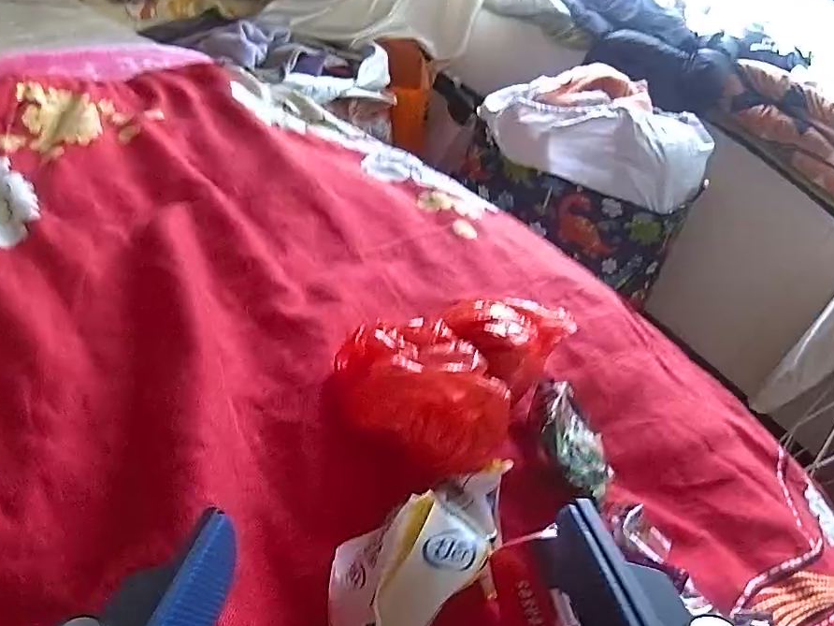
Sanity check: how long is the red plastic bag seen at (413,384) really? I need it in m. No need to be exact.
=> 0.07 meters
